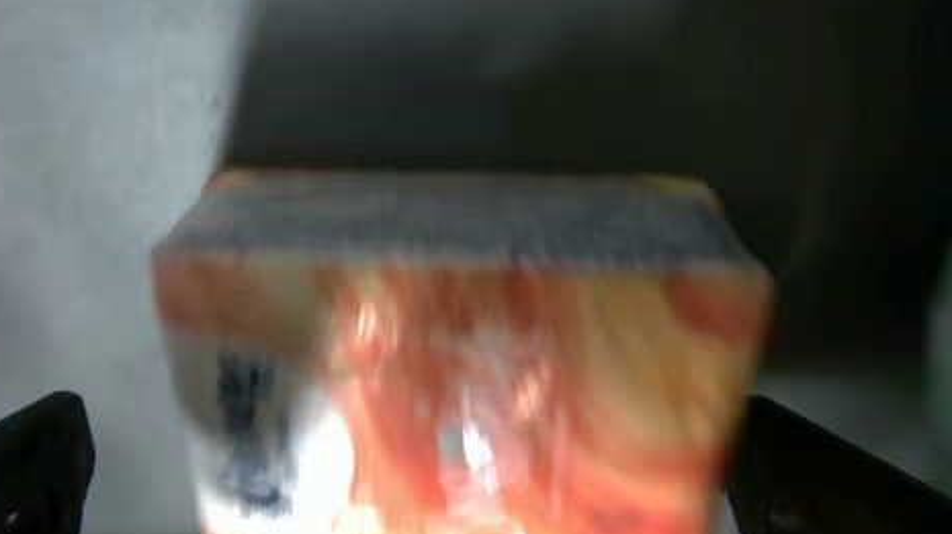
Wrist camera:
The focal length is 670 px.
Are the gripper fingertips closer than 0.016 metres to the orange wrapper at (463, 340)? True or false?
False
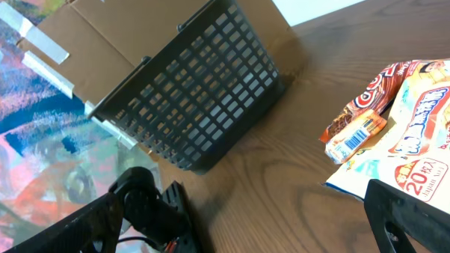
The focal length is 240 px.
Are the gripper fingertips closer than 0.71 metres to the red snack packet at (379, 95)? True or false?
True
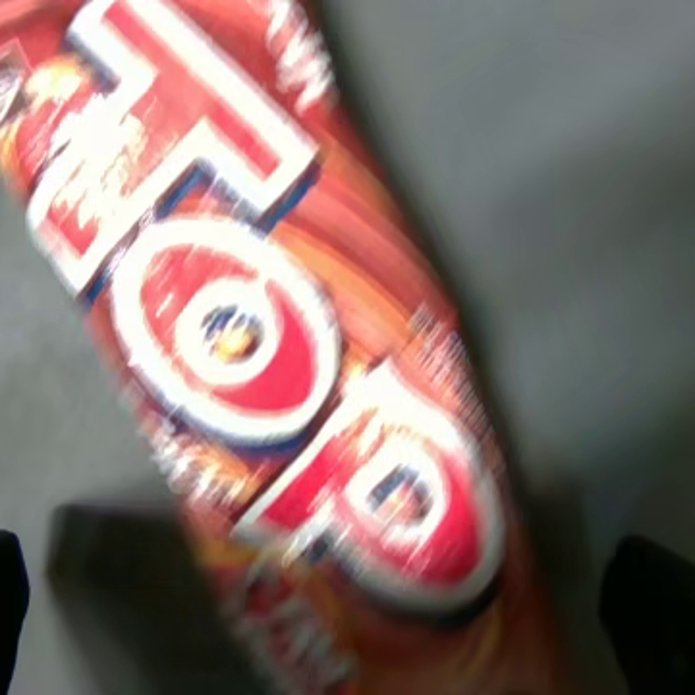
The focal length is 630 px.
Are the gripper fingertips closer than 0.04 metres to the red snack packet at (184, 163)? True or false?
False
